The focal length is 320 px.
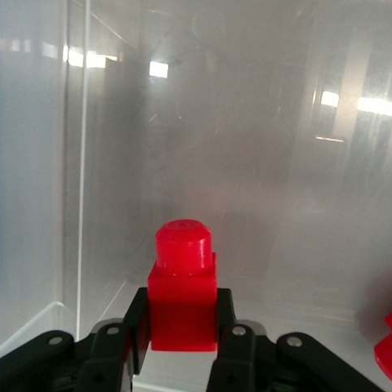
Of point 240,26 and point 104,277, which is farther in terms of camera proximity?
point 104,277

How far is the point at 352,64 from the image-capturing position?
159 mm

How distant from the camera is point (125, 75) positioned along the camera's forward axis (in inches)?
6.88

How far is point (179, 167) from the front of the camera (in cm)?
18.4

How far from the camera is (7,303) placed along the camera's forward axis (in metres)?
0.226

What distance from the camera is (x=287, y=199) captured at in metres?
0.181

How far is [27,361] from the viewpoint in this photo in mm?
100

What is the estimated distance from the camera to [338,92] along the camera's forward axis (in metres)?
0.163

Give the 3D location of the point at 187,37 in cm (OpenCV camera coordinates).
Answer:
(-0.4, -8.3, 16.6)

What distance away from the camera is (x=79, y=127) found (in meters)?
0.186

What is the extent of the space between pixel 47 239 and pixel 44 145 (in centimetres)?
6.2

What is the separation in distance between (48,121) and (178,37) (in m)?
0.090

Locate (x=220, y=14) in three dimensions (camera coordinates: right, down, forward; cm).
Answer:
(1.2, -9.2, 16.1)

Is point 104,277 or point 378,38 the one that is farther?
point 104,277

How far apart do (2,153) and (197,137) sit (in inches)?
4.79

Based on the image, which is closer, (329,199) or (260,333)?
(260,333)

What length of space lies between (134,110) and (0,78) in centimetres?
8.2
